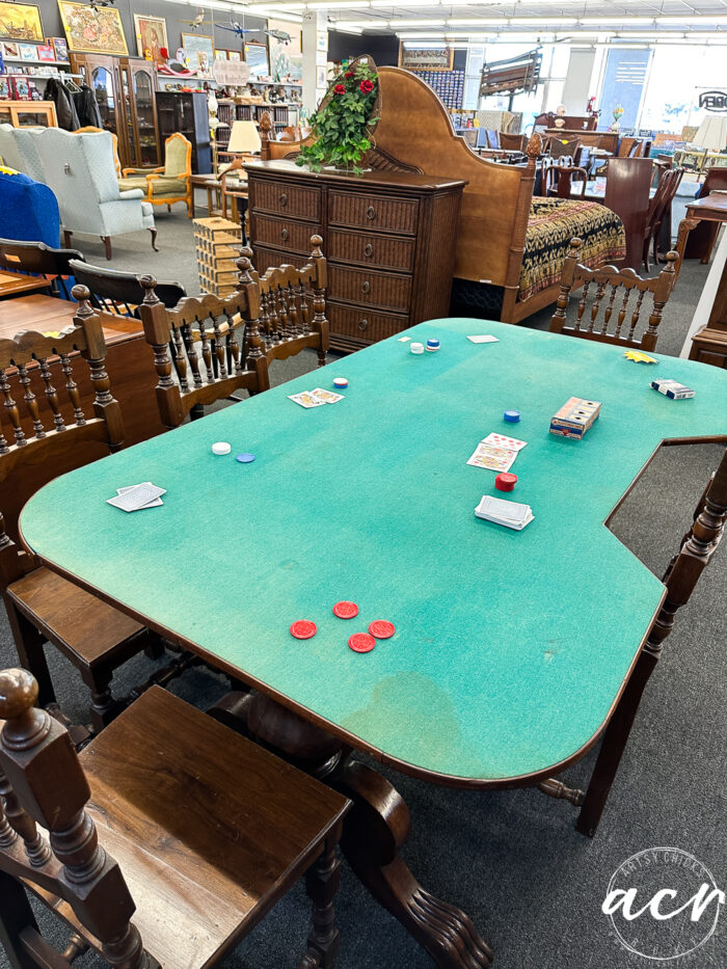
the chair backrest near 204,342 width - 0.43 m
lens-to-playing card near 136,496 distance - 1.42 m
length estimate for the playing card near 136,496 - 0.10 m
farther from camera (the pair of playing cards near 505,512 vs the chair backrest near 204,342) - The chair backrest
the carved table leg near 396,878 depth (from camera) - 1.36 m
